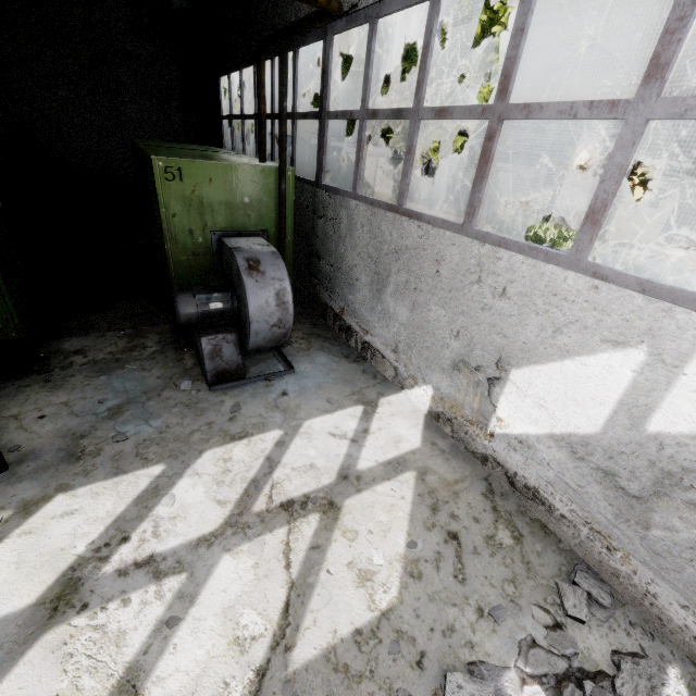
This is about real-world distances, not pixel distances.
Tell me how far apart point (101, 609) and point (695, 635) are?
4784 mm

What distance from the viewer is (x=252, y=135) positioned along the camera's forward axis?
17062 mm

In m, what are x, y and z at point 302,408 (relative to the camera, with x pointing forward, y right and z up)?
(5.10, -0.66, -0.88)

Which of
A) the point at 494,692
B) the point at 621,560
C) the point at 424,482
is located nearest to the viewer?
the point at 494,692

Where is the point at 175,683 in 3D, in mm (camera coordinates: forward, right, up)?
(2434, -1205, -2346)

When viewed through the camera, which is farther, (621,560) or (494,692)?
(621,560)

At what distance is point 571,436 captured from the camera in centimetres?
343

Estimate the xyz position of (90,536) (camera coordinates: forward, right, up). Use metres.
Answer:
(3.23, -2.38, -1.75)

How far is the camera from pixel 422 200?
78.8 feet

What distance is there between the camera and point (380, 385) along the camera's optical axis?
5.80 m

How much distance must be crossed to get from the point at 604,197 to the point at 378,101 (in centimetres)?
2111

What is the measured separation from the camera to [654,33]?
7297 mm

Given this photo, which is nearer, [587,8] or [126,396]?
[126,396]

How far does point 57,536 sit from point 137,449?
109 centimetres

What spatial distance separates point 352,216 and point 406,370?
2.82 meters

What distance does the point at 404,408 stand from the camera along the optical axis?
534 centimetres

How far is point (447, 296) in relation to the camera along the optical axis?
4500 millimetres

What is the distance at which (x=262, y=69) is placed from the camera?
5.11 metres

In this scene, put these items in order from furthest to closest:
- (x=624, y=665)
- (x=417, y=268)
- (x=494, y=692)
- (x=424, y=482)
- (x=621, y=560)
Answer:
(x=417, y=268), (x=424, y=482), (x=621, y=560), (x=624, y=665), (x=494, y=692)

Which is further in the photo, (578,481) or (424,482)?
(424,482)

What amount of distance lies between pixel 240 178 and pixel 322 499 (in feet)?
15.3

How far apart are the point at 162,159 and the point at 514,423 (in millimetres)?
5595

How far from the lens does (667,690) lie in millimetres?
2680
